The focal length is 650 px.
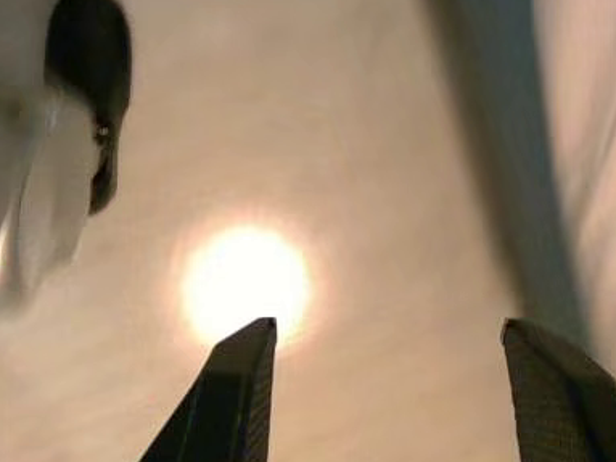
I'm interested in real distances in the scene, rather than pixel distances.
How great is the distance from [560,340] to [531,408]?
1.1cm

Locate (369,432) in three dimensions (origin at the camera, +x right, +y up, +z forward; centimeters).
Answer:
(7.6, -24.7, 78.2)

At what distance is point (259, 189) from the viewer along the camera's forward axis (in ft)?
2.01

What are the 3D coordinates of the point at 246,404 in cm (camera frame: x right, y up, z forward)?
(-0.8, -2.2, 8.2)

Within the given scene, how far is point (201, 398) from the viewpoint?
0.269ft

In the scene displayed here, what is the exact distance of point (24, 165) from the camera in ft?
0.87

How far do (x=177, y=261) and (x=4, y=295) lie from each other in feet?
0.96

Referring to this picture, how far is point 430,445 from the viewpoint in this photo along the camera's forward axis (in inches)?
31.29

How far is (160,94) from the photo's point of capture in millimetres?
547

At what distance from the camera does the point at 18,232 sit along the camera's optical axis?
27.7 cm

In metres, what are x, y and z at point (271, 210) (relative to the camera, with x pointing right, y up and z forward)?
(-0.035, 0.020, 0.623)

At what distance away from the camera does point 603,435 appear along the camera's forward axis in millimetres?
76

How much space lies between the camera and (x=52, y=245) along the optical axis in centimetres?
33.7

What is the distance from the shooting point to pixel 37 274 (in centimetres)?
34.3

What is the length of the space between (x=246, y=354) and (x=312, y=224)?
0.55 metres

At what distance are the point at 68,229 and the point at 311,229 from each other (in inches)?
12.31
